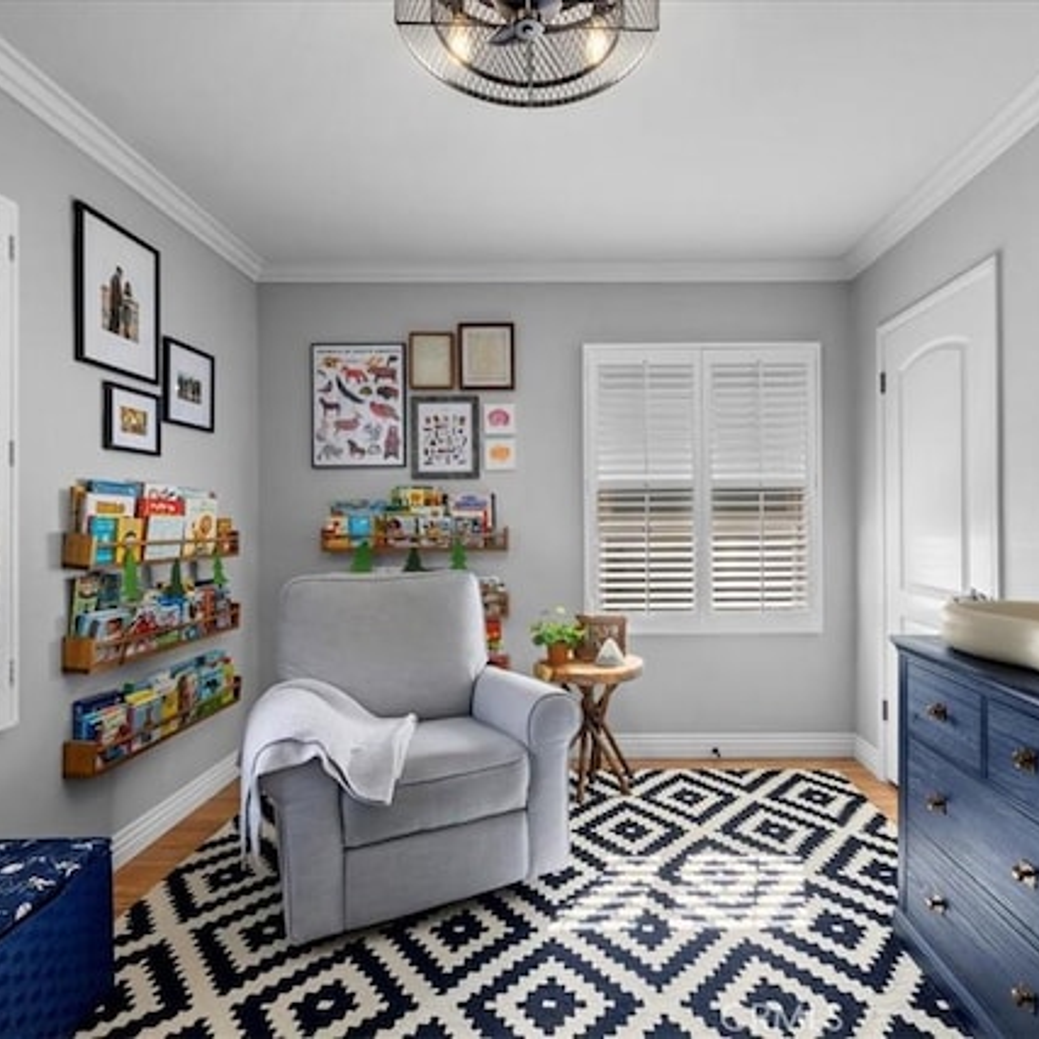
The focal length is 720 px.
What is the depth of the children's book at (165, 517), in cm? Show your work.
Endpoints: (160, 484), (163, 560)
Actual span: about 28.1 cm
Span in pixels = sqrt((163 - 160)^2 + (560 - 484)^2) = 76 px
Distance = focal length * actual span / span in pixels = 720 * 28.1 / 76 = 266.2 cm
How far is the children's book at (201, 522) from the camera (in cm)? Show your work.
Endpoints: (199, 489), (200, 555)
Actual span: about 26.7 cm
Span in pixels = sqrt((200 - 199)^2 + (555 - 489)^2) = 66 px
Distance = focal length * actual span / span in pixels = 720 * 26.7 / 66 = 291.3 cm
